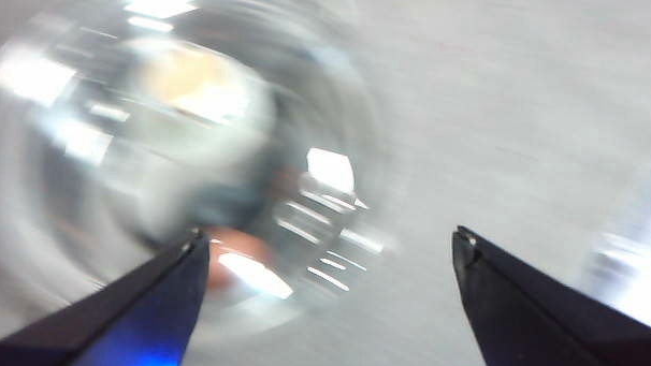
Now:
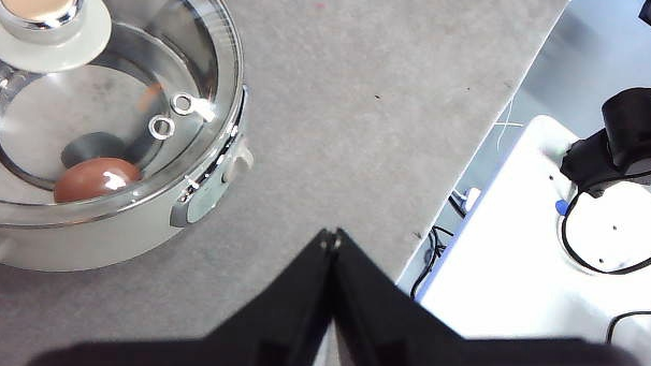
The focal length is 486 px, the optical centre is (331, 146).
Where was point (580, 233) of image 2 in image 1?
out of view
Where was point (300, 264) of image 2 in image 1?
on the gripper
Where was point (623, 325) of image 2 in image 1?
out of view
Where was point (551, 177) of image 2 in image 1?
out of view
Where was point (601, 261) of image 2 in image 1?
out of view
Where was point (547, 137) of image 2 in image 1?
out of view
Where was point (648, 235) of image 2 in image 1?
out of view
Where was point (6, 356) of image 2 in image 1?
out of view
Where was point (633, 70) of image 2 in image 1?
out of view
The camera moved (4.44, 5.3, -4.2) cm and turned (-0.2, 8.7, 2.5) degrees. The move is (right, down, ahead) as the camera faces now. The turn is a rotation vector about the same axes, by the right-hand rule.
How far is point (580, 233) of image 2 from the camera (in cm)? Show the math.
In image 1: out of view, so can't triangulate
Estimated depth ≈ 55.8 cm
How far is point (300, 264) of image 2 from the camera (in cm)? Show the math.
In image 1: it moves with the camera, so can't triangulate
Estimated depth ≈ 10.8 cm
